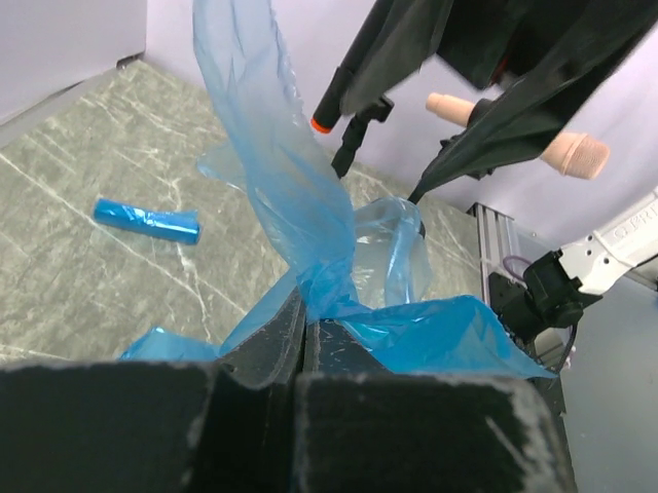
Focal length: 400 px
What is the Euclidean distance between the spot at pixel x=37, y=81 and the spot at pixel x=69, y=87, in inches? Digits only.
2.3
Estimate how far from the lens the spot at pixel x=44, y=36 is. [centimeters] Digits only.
53.1
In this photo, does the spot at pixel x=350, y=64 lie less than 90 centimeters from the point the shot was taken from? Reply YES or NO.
YES
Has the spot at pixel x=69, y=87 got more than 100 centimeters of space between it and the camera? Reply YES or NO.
NO
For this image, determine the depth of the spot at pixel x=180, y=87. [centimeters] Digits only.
71.4
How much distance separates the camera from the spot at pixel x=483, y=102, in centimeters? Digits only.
51.4
